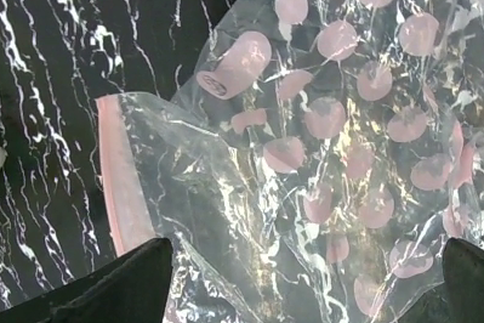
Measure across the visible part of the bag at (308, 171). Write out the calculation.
Physical size ~ 21.6 cm
Edges: (201, 53), (420, 295)
Apparent size = sqrt((420 - 201)**2 + (295 - 53)**2) = 326 px
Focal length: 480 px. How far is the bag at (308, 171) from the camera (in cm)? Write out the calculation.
Distance from the camera = focal length * physical size / apparent size = 480 * 21.6 / 326 = 31.8 cm
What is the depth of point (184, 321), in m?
0.31
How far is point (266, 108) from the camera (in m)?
0.31
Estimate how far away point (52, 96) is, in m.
0.47
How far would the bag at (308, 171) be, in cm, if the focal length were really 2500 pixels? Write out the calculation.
Distance from the camera = focal length * physical size / apparent size = 2500 * 21.6 / 326 = 165.6 cm
